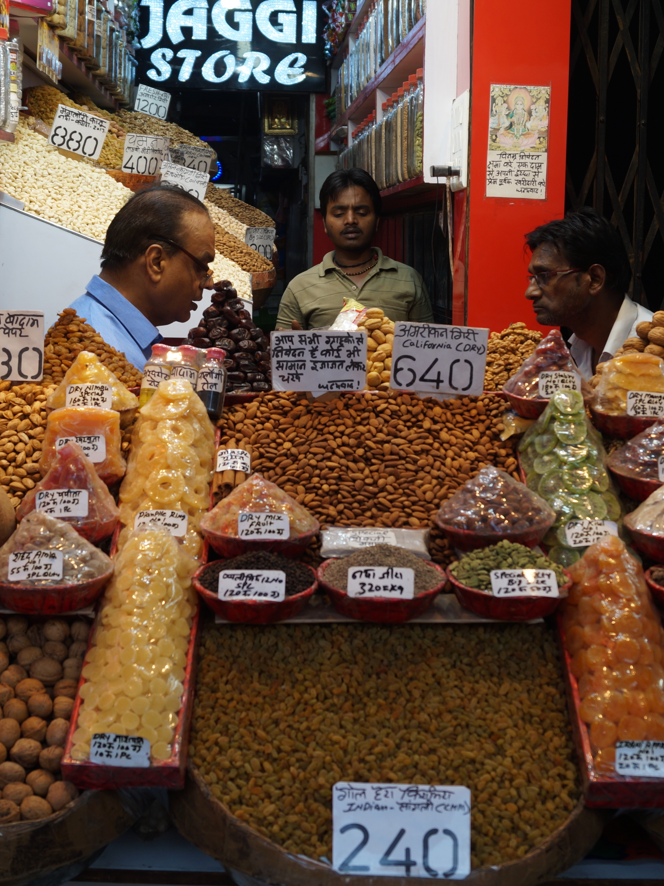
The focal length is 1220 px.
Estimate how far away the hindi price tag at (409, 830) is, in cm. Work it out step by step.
Endpoints: (333, 826), (470, 830)
True size: about 15.6 cm
Size in the image = sqrt((470 - 333)^2 + (830 - 826)^2) = 137 px
Depth = focal length * true size / size in the image = 1220 * 15.6 / 137 = 138.9 cm
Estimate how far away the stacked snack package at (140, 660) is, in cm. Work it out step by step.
Endpoints: (156, 529), (122, 735)
True size: about 26.8 cm
Size in the image = sqrt((156 - 122)^2 + (735 - 529)^2) = 209 px
Depth = focal length * true size / size in the image = 1220 * 26.8 / 209 = 156.4 cm
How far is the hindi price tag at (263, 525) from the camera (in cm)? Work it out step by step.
Endpoints: (237, 525), (290, 527)
True size: about 7.5 cm
Size in the image = sqrt((290 - 237)^2 + (527 - 525)^2) = 53 px
Depth = focal length * true size / size in the image = 1220 * 7.5 / 53 = 172.6 cm
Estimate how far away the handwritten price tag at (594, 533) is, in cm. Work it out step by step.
Endpoints: (564, 534), (618, 530)
True size: about 7.5 cm
Size in the image = sqrt((618 - 564)^2 + (534 - 530)^2) = 54 px
Depth = focal length * true size / size in the image = 1220 * 7.5 / 54 = 169.4 cm
